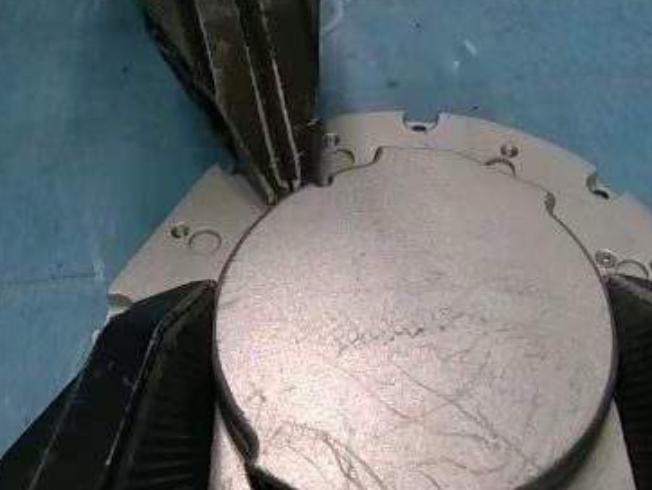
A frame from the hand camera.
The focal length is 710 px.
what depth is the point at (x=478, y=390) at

86 mm

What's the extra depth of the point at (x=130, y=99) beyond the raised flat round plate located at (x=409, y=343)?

84 mm

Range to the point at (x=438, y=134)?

122 mm

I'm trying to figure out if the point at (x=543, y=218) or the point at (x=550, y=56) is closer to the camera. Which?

the point at (x=543, y=218)

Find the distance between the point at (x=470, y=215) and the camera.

102 mm

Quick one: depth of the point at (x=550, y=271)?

96 mm

